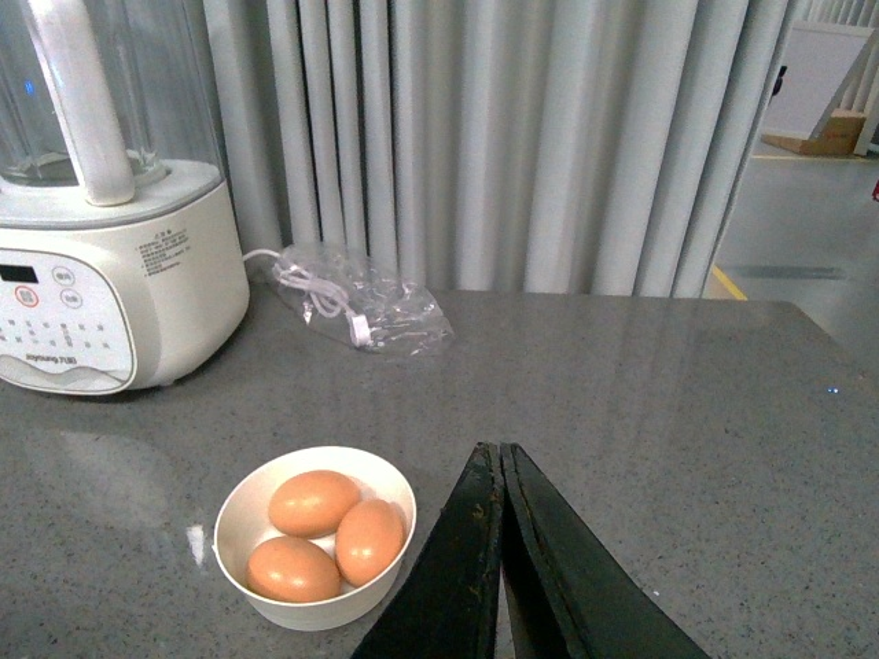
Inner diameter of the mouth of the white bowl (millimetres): 110
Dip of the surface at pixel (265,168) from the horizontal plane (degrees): 85
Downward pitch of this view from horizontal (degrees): 29
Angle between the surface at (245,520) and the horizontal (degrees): 66
